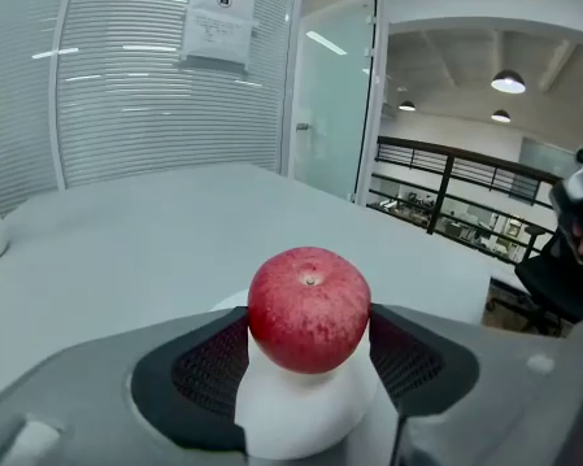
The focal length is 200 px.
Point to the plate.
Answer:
[297, 416]

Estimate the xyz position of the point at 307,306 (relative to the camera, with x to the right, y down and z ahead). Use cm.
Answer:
(0.6, 3.2, 8.1)

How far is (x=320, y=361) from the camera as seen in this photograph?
0.082 metres

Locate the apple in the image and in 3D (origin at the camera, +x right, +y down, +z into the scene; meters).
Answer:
(309, 309), at (0.007, 0.033, 0.081)

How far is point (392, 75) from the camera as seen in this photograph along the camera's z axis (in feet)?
13.005

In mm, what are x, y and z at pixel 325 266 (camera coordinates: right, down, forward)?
(16, 17, 95)

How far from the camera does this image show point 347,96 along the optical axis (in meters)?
1.571

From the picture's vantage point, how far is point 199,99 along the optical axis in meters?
0.737

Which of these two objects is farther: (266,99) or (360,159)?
(360,159)

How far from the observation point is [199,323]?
7.4 cm

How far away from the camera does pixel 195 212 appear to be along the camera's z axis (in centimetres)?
40.1

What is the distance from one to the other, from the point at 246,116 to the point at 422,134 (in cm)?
593.8

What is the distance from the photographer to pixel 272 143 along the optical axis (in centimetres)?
105.8

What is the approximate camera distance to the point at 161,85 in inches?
24.28

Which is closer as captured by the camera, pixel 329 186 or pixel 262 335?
pixel 262 335

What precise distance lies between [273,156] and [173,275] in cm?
100.3

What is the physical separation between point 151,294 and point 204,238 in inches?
5.07

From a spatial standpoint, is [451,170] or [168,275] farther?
[451,170]

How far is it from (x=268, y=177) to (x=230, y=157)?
38.8cm
